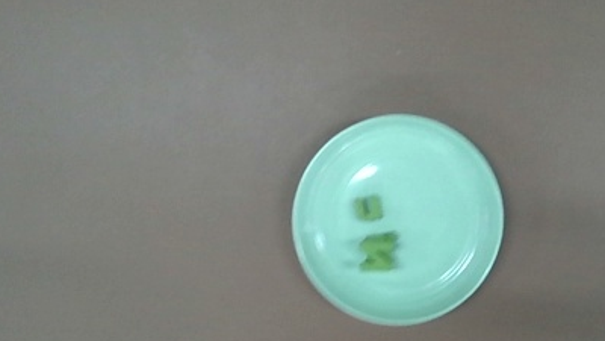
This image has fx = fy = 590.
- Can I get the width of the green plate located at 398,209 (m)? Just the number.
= 0.201
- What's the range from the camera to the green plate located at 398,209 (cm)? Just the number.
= 57.8
